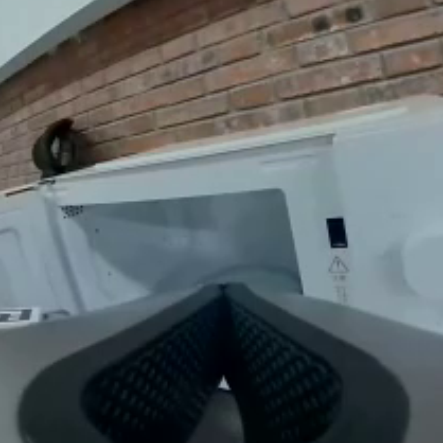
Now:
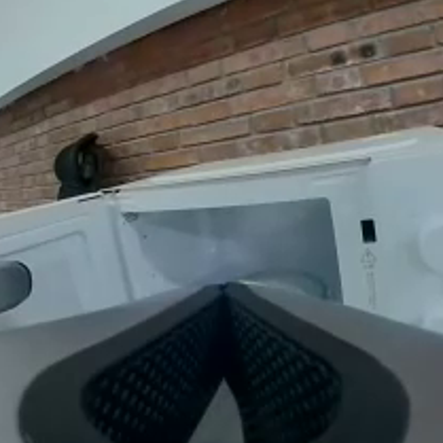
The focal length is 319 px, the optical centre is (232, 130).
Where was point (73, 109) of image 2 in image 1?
[49, 94]
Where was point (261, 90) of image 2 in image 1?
[238, 63]
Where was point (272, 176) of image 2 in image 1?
[212, 160]
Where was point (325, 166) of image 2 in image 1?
[275, 146]
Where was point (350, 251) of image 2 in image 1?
[310, 248]
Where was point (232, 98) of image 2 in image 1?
[207, 73]
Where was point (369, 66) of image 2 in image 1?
[356, 32]
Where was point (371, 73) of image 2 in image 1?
[359, 39]
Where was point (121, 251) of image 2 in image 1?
[63, 248]
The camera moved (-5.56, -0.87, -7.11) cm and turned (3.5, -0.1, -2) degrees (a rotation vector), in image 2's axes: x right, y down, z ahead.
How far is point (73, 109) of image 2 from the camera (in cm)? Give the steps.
Match in image 1: (49, 94)
Lens distortion: too large to triangulate
Depth by eye ≈ 124.4 cm
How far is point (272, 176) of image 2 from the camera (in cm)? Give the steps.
Match in image 1: (212, 160)
Lens distortion: small
Corrected for the turn = (212, 160) rotated by (-3.5, 0.1, 2) degrees = (211, 179)
Parallax in x = 211 − 272 = -61 px
Pixels from centre = 211 − 232 = -21 px
Depth = (focal length × move right − pixels from centre × move ahead) / parallax = (319 × (-5.56) − (-21) × (-7.11)) / (-61) = (-1773.64 − 149.31) / (-61) = -1922.95 / (-61) = 31.5 cm
